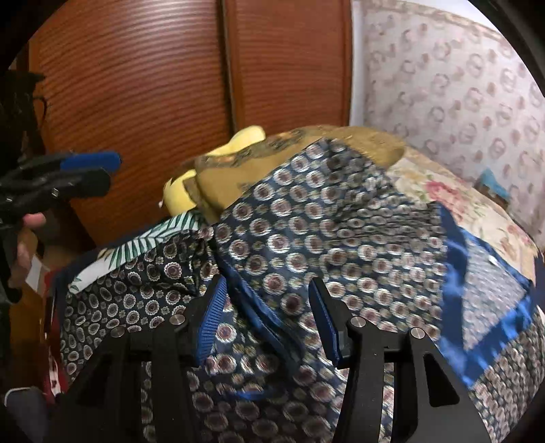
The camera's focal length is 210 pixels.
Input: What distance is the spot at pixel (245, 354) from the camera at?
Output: 0.139 meters
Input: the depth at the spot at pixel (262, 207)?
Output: 0.197 meters
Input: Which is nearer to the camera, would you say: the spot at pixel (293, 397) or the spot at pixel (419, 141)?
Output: the spot at pixel (293, 397)
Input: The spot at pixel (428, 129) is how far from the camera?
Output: 1.260 meters
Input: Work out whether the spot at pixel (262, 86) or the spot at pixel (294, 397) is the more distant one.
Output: the spot at pixel (262, 86)
